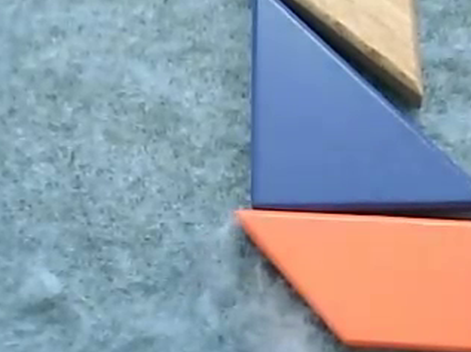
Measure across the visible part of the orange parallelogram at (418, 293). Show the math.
Physical span ≈ 2.5 cm
Endpoints: (415, 349), (424, 218)
Span in the image = √((424 - 415)² + (349 - 218)²) = 131 px
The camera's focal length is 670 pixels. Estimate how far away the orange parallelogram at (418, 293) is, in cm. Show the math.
Depth = focal length × physical span / span in the image = 670 × 2.5 / 131 = 12.8 cm
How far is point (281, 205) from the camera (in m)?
0.130
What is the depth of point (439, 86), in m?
0.140
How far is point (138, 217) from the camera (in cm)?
13.9
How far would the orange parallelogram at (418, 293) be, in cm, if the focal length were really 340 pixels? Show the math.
Depth = focal length × physical span / span in the image = 340 × 2.5 / 131 = 6.5 cm
